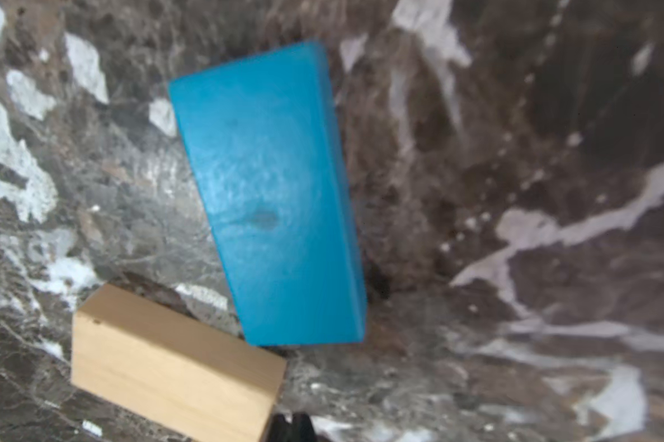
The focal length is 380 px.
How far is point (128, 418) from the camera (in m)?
0.143
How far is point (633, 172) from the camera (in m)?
0.074
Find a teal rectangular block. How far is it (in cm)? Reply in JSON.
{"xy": [255, 117], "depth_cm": 7.2}
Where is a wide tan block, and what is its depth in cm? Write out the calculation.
Position in the image: (151, 359)
Endpoints: (150, 418), (192, 319)
Size in pixels = √((192 − 150)² + (418 − 319)²) = 108 px
Physical size ≈ 3.2 cm
Depth = focal length × physical size / size in pixels = 380 × 3.2 / 108 = 11.3 cm
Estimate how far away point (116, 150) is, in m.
0.098
